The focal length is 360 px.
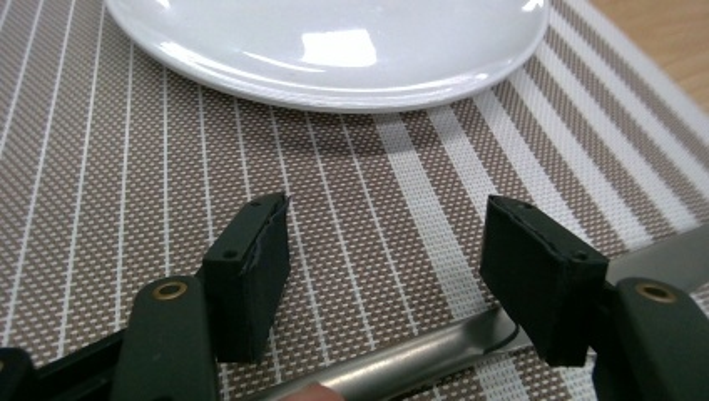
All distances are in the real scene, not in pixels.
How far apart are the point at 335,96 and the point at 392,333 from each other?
0.077 metres

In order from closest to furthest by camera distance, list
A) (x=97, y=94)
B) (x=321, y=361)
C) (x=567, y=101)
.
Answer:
(x=321, y=361)
(x=97, y=94)
(x=567, y=101)

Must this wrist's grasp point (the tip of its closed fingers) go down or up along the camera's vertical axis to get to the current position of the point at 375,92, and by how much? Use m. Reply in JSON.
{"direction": "up", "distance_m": 0.044}

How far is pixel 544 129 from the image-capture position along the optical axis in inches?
5.80

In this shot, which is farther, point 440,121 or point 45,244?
point 440,121

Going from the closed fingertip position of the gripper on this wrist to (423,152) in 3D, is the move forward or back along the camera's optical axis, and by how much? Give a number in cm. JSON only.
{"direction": "forward", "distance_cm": 2.2}

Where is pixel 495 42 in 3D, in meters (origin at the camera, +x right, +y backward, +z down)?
(0.062, -0.157, -0.069)

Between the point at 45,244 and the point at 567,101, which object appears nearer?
the point at 45,244

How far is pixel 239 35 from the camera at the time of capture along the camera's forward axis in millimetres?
154

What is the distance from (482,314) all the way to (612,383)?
0.118 feet

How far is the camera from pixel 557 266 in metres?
0.066

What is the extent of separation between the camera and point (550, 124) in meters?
0.149

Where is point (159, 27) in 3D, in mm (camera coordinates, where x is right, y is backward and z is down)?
(-72, -134, -64)

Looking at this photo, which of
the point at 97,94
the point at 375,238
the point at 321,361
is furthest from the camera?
the point at 97,94

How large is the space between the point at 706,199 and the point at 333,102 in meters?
0.144

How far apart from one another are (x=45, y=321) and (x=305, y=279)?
2.66 inches

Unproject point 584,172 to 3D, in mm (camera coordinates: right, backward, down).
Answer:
(88, -137, -10)

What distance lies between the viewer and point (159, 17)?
14.4 cm

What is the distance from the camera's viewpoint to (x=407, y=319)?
102 millimetres

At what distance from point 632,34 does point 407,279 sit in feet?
0.634

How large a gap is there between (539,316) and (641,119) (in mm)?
136

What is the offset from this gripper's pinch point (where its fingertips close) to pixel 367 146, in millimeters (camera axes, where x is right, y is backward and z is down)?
(-5, -21, -27)

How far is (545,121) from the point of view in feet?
0.492

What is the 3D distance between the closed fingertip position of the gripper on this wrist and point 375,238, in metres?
0.005

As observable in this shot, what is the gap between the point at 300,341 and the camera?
96 millimetres

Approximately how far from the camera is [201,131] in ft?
0.430

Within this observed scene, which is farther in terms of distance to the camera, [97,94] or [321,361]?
[97,94]
